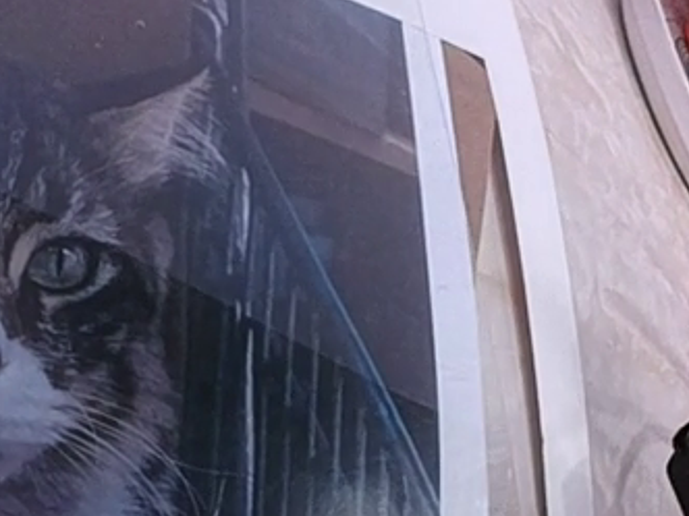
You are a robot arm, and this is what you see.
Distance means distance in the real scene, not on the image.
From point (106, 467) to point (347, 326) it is 0.063 m.
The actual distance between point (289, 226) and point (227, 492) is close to 0.057 m.
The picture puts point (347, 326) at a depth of 0.158 m.
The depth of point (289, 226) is 0.155 m.
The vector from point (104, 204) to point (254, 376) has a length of 0.043 m.
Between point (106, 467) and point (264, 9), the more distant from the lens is point (264, 9).
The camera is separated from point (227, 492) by 0.127 m.
